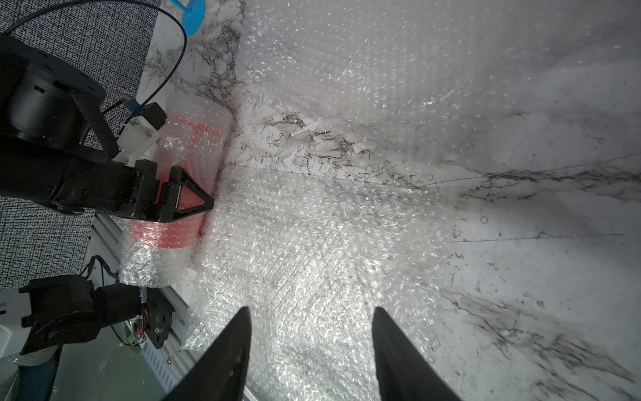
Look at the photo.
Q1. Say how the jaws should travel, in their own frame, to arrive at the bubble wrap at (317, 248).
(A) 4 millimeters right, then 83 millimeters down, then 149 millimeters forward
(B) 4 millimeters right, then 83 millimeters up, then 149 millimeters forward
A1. A

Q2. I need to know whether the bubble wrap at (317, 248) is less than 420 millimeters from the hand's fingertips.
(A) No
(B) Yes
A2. B

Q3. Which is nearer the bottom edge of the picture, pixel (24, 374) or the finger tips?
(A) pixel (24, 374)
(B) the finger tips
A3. A

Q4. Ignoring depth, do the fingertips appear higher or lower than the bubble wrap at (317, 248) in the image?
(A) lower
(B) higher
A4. A

